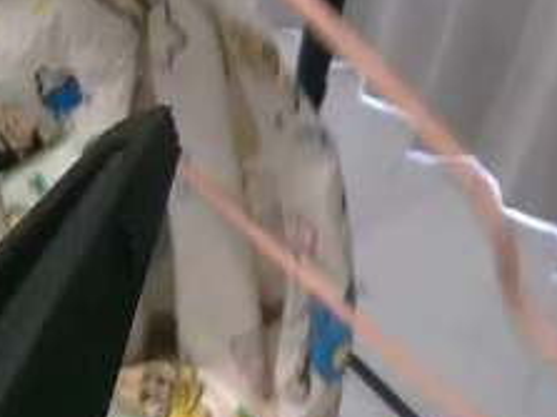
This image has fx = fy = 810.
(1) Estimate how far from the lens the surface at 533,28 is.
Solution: 1.43 m
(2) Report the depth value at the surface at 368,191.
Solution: 1.66 m
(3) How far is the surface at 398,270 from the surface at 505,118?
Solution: 0.38 m
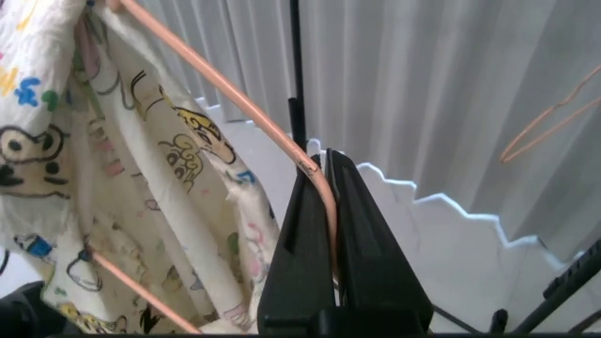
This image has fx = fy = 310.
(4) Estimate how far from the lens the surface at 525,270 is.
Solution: 1.19 m
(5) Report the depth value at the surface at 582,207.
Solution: 1.05 m
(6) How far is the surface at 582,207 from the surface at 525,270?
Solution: 0.32 m
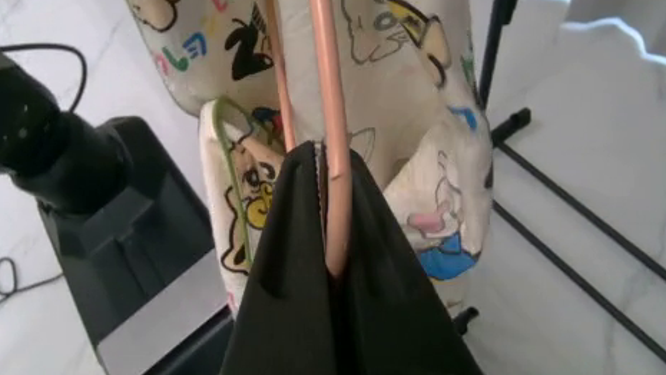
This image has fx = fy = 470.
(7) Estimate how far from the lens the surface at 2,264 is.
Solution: 1.29 m
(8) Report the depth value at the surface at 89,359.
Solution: 1.11 m
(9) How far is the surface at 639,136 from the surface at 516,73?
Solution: 0.36 m
